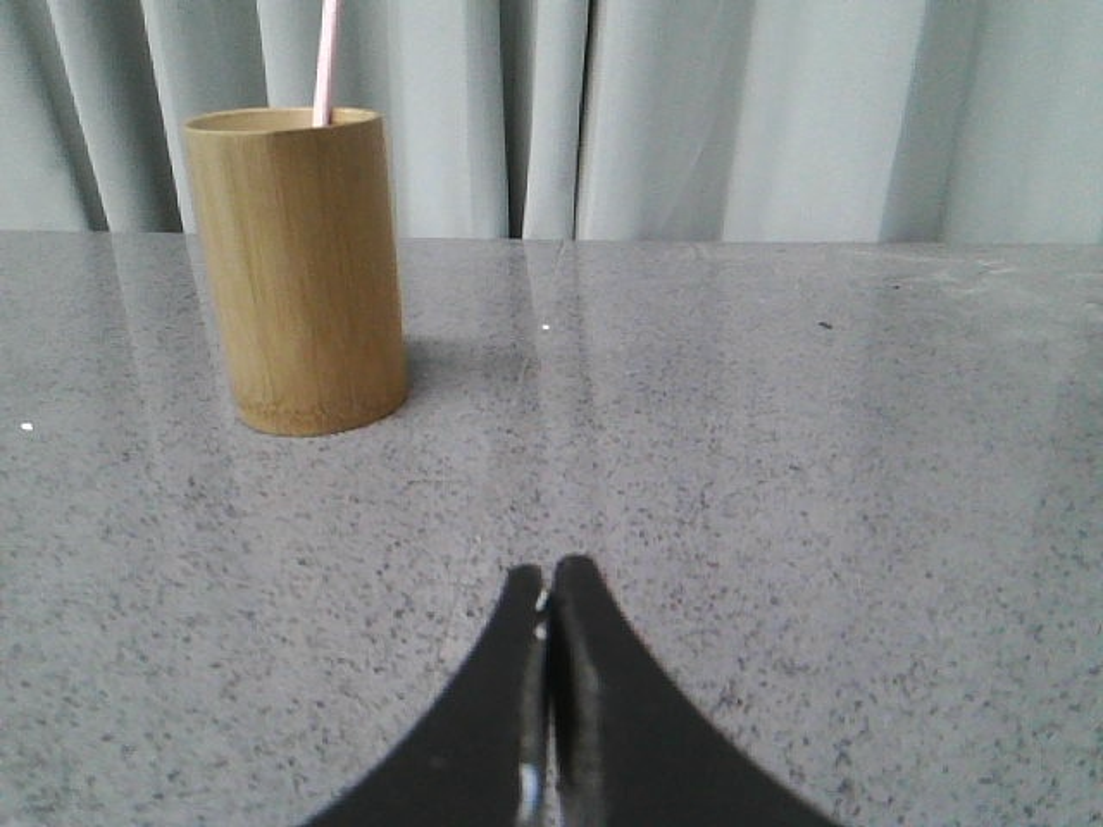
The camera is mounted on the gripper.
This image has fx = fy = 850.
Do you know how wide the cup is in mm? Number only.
75
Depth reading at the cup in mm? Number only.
324
